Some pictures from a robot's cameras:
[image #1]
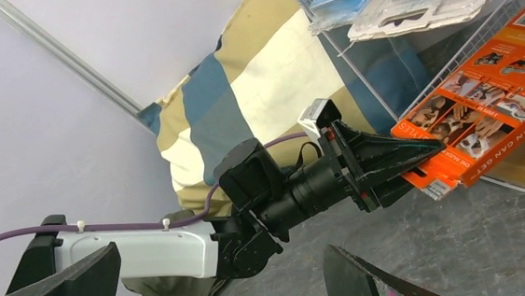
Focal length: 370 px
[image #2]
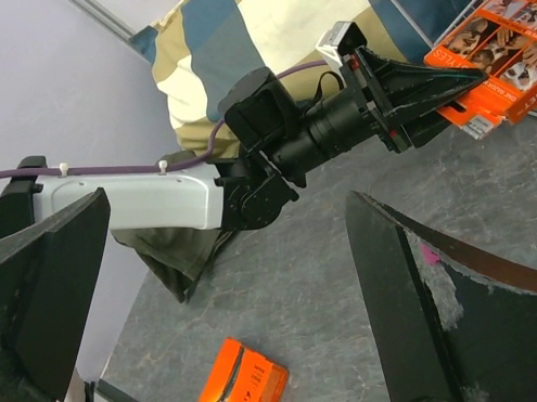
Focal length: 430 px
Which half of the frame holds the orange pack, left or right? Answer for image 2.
right
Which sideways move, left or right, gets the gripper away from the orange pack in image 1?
left
